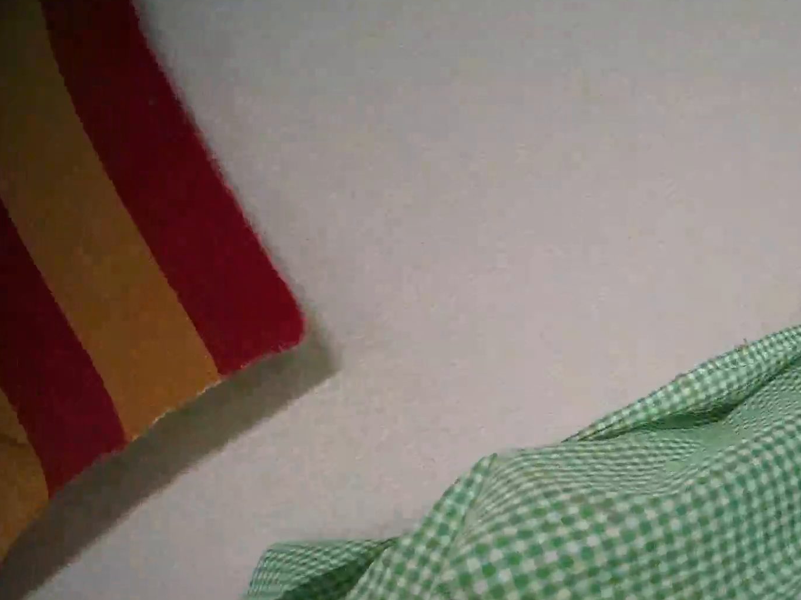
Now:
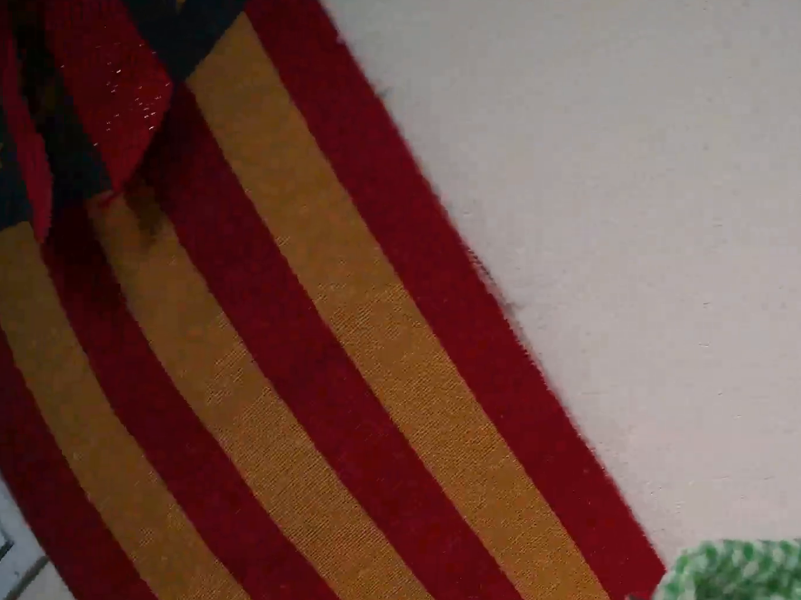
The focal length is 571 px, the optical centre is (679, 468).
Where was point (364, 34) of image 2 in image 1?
out of view
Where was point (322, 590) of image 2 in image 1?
out of view
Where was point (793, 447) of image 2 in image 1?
[496, 113]
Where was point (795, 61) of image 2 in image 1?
out of view
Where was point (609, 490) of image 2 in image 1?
[187, 135]
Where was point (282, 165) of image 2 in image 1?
out of view
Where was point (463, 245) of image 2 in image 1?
out of view
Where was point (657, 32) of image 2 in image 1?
out of view
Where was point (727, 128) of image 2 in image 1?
out of view
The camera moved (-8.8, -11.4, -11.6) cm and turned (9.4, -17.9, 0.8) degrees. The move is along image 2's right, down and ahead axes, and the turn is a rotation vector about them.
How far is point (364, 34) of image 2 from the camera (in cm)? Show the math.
In image 1: out of view, so can't triangulate
Estimated depth: about 29.7 cm
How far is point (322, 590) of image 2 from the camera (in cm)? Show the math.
In image 1: out of view, so can't triangulate
Estimated depth: about 35.0 cm
